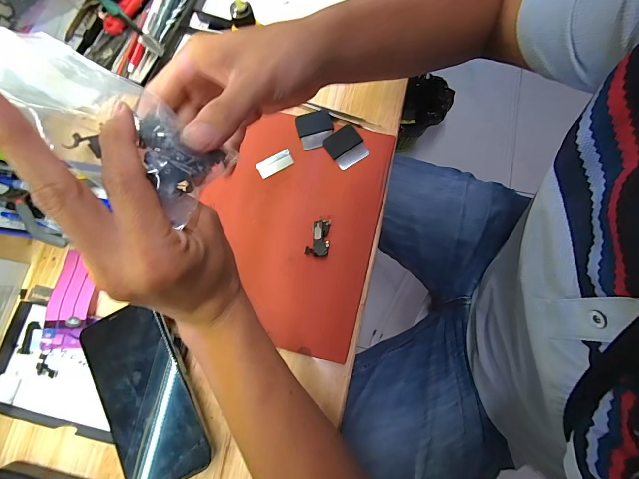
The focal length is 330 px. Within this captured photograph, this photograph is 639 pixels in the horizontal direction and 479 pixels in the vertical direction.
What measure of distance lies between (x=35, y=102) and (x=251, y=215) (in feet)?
0.658

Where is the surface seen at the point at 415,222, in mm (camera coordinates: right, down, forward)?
(142, -26, 482)

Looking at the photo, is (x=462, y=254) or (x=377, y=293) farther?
(x=377, y=293)

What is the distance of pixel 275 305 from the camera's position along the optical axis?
12.84 inches

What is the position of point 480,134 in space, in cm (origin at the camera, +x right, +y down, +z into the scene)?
(53.9, -35.4, 109.2)

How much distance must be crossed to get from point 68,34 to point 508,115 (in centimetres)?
112.2

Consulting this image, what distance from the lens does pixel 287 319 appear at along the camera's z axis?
12.73 inches

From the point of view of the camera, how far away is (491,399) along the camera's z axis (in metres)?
0.398

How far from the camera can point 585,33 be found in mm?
253

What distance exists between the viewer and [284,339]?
1.044 feet

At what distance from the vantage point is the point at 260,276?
0.331m

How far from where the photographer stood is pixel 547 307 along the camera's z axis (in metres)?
0.279

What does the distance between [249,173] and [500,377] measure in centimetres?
36.1

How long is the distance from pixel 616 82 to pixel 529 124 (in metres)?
0.985

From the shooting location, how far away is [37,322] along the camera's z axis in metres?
0.337

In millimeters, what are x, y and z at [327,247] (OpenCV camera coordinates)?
(8, 8, 329)

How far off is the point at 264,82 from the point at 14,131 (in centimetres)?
12.8

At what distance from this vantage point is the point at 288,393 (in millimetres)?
229

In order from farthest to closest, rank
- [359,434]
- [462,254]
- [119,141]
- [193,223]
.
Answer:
[462,254]
[359,434]
[193,223]
[119,141]

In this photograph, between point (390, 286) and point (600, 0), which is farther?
point (390, 286)

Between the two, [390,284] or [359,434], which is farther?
[390,284]

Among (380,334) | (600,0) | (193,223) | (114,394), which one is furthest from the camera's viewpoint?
(380,334)
